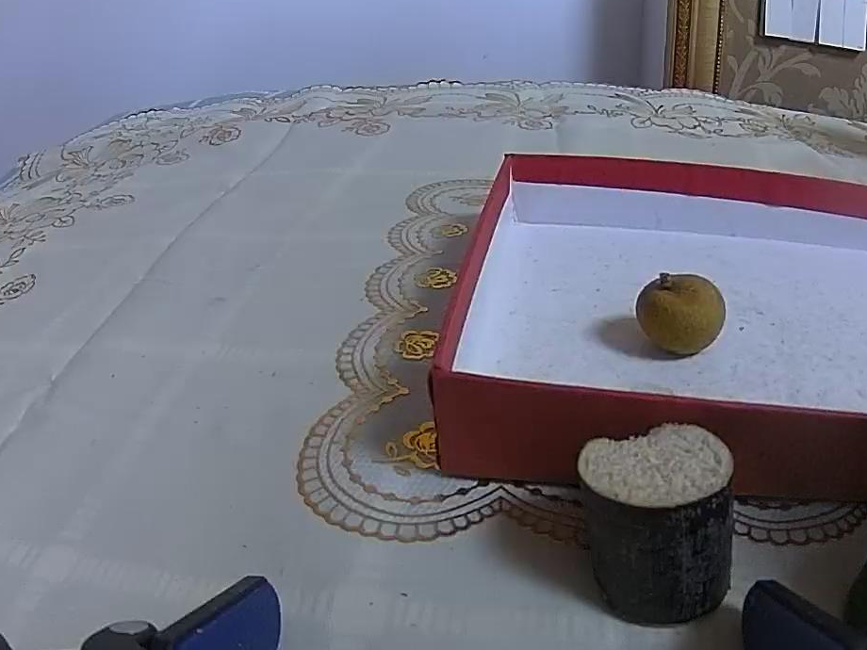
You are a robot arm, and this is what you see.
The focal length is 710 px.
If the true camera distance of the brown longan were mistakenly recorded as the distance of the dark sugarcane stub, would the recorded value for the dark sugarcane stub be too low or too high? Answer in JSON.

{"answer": "too high"}

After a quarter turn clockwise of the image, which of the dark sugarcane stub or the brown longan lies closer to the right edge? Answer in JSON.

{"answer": "the brown longan"}

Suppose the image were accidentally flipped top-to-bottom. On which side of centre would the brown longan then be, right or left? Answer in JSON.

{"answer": "right"}

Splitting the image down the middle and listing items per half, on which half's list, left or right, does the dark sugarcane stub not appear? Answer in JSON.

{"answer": "left"}

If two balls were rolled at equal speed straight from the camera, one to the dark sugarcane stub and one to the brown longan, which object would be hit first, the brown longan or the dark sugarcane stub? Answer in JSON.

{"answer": "the dark sugarcane stub"}

